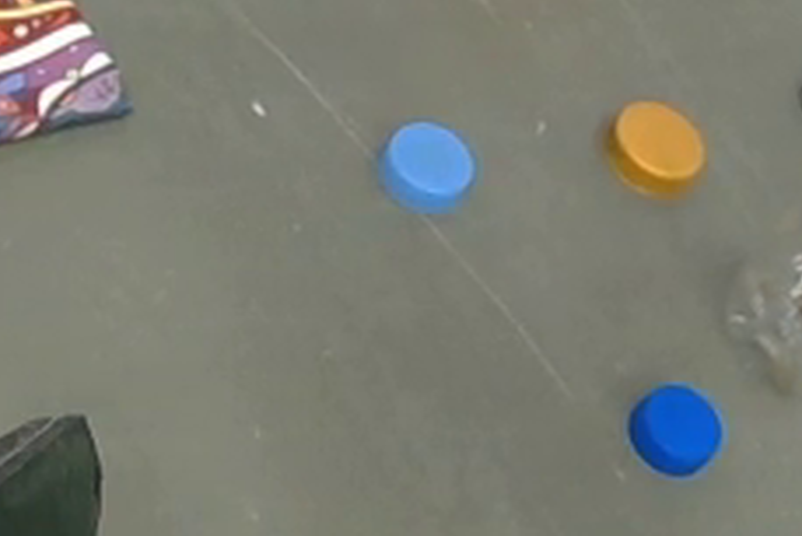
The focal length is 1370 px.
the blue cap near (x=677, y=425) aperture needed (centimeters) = 3
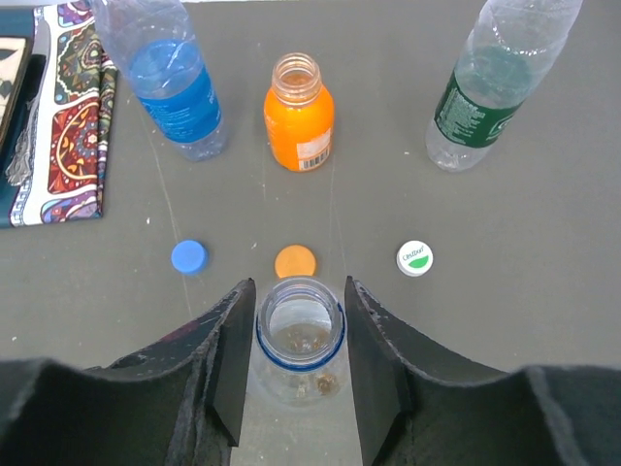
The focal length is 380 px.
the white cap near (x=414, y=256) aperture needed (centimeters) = 3
